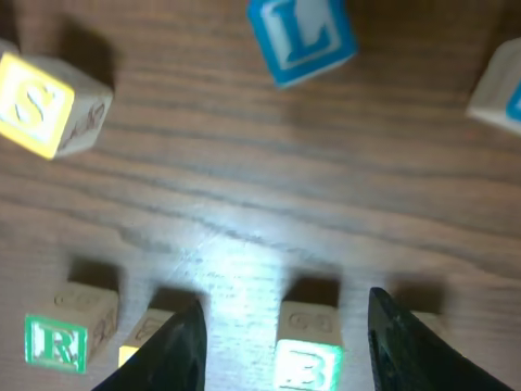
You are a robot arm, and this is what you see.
In a 1x2 grid whose cells are indexed by decreasing x, which cell contains the small wooden cube @ (68, 329), column 0 or column 1?
Column 1.
If this image were rotated 180 degrees, which side of the gripper would the small wooden cube @ (68, 329) be on, left or right?
Right.
